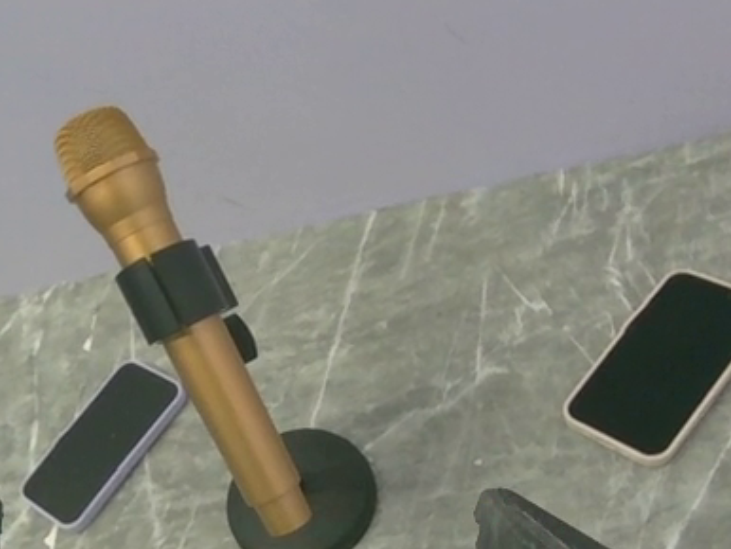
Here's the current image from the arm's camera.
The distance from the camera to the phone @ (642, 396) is 21.5 inches.
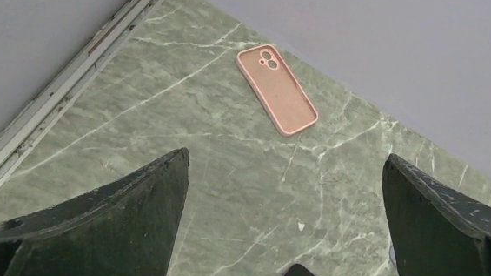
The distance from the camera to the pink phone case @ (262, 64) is 23.7 inches.
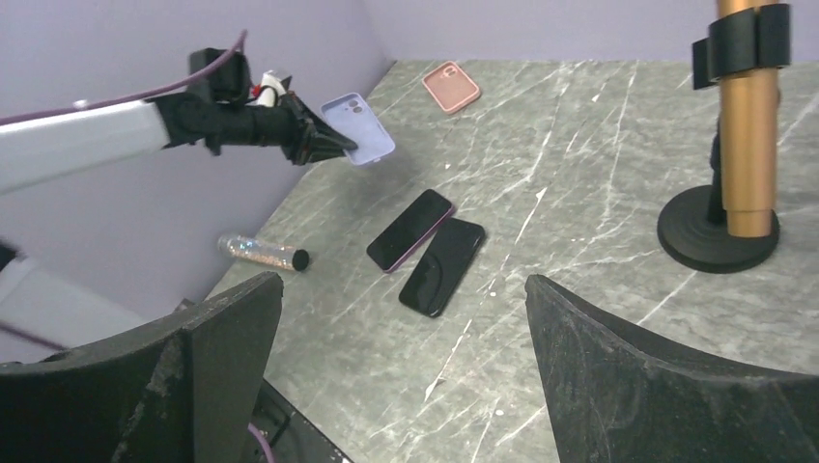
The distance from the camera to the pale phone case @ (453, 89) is 32.1 inches.
